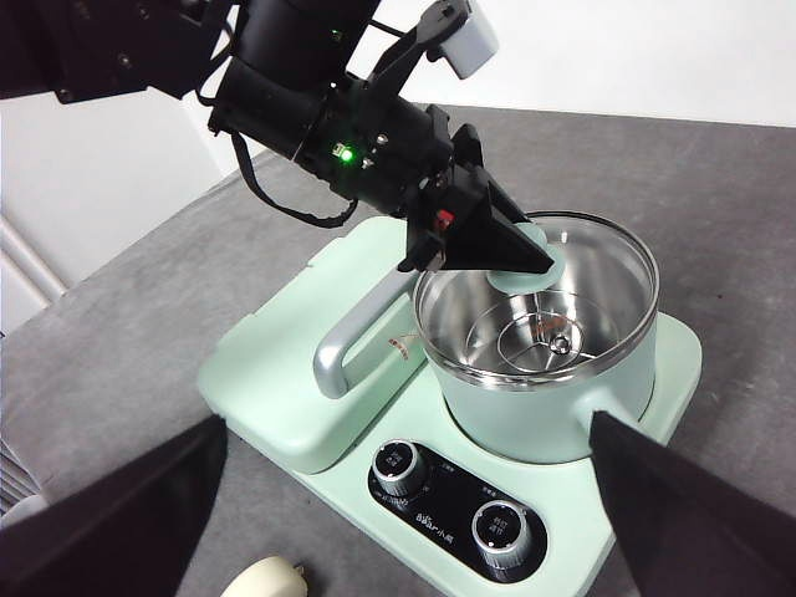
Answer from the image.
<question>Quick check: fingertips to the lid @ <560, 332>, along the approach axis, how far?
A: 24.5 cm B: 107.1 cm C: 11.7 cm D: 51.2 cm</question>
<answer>A</answer>
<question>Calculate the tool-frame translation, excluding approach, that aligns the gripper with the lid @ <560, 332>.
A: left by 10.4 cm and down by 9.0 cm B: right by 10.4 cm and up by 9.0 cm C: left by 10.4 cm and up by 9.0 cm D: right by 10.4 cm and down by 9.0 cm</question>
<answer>D</answer>
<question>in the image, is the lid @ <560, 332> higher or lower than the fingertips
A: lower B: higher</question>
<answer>B</answer>
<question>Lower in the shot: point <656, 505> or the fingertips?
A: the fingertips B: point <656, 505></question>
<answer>B</answer>
